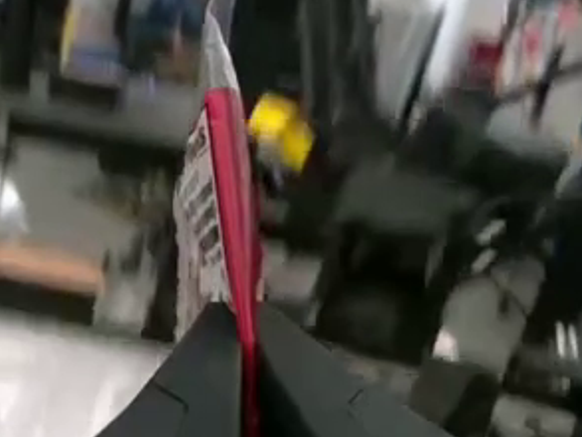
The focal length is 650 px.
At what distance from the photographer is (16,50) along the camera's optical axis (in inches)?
37.68

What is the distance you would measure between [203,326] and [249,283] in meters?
0.011

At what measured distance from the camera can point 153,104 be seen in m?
1.125

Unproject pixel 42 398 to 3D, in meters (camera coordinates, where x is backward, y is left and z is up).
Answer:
(-0.494, 0.201, -0.146)

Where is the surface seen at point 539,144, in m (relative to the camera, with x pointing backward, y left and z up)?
(-0.344, -0.120, 0.037)

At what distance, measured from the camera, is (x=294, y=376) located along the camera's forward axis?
3.06 inches

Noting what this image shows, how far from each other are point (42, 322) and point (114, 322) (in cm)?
7.1

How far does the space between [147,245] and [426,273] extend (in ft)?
1.907

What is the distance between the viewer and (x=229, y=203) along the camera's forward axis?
10.2 centimetres

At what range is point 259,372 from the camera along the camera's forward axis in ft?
0.275

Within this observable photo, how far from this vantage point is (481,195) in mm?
330

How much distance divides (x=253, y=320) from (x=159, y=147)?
87.8 centimetres

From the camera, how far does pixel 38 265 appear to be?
695 mm

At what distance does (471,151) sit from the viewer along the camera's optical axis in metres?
0.325

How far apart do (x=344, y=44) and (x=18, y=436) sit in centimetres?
36.6

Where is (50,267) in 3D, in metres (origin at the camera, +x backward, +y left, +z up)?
(-0.697, 0.273, -0.055)

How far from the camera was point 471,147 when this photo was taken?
12.80 inches

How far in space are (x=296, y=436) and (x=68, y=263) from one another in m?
0.716
